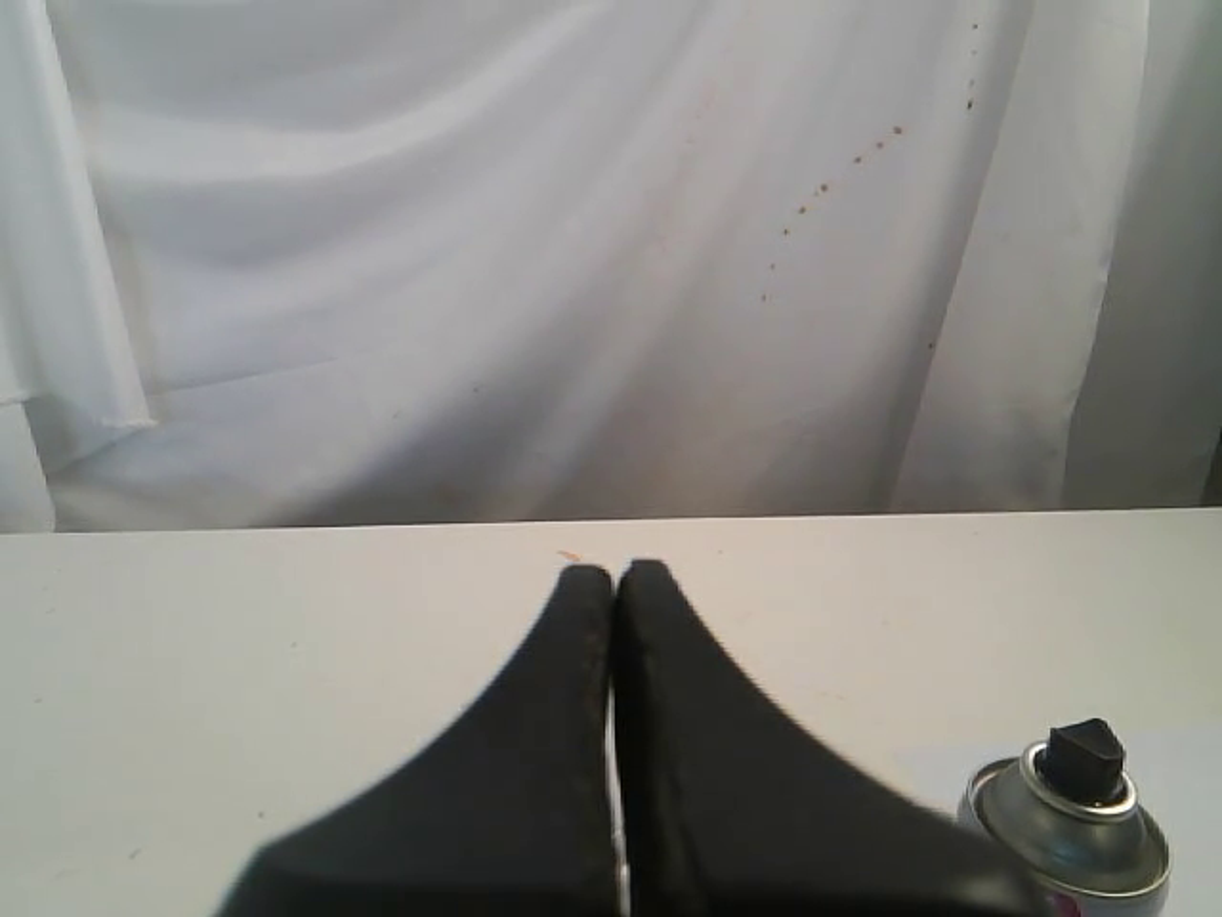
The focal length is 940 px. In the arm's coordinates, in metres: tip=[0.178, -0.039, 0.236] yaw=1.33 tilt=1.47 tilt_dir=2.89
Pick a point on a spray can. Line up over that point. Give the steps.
Spray can: at (1070, 831)
Spot straight below the gripper: below the image
Gap right in the image ≈ 0.176 m
Gap up in the image ≈ 0.143 m
Image right, in the arm's axes = (cos(yaw), sin(yaw)) = (cos(1.33), sin(1.33)) = (0.238, 0.971)
Image up, in the arm's axes = (-sin(yaw), cos(yaw)) = (-0.971, 0.238)
Move = gap right × image right + gap up × image up = 0.176 × (0.238, 0.971) + 0.143 × (-0.971, 0.238) = (-0.097, 0.205) m
Target = tip + move = (0.178, -0.039) + (-0.097, 0.205) = (0.081, 0.166) m
Length of the move = √((-0.097)² + 0.205²) = 0.227 m
Lined up already (within 0.02 m)? 0.227 ≥ 0.02, so no
